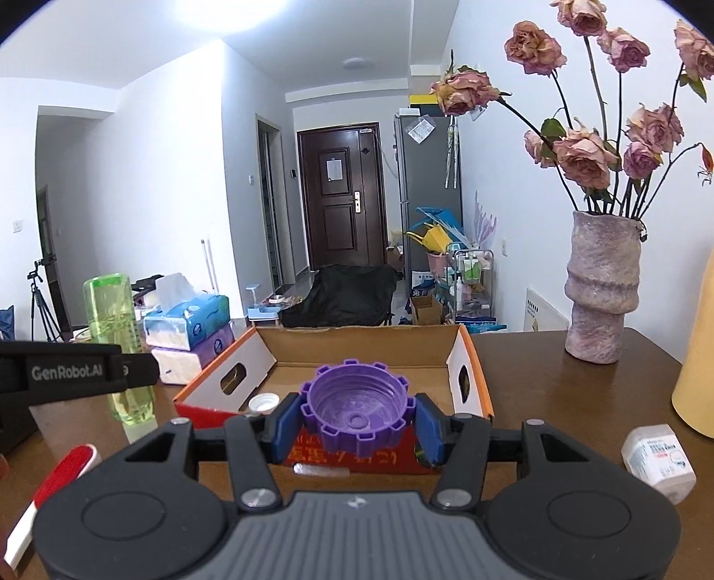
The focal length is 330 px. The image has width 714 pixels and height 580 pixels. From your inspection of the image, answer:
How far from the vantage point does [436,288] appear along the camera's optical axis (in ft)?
8.479

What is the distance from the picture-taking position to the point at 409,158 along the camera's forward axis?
2714 millimetres

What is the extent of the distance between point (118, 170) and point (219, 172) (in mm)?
1293

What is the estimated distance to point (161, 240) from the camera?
8.788 ft

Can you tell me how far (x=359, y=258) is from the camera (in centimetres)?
481.8

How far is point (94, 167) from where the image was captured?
2444 millimetres

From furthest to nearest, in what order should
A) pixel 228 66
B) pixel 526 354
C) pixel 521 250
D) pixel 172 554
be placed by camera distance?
pixel 228 66 > pixel 521 250 > pixel 526 354 > pixel 172 554

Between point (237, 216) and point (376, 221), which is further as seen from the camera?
point (376, 221)

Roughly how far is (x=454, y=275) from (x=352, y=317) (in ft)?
2.692

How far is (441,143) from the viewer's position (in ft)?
8.573

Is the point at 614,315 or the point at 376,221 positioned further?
the point at 376,221

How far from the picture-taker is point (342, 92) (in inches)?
147.48

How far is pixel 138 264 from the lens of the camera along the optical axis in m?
2.790

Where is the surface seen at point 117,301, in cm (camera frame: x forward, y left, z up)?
(15.4, 13.9, 1.2)

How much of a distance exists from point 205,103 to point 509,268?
274.8cm

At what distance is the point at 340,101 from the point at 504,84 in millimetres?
3398

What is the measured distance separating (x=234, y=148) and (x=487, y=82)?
9.737 feet

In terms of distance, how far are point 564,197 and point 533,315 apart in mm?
549

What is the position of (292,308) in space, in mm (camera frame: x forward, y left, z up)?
(1726, 351, 71)

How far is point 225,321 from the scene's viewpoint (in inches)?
22.65

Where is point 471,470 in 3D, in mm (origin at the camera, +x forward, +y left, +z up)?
(66, -25, -33)

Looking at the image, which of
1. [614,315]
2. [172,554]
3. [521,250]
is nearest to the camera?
[172,554]

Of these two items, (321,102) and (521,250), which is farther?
(321,102)
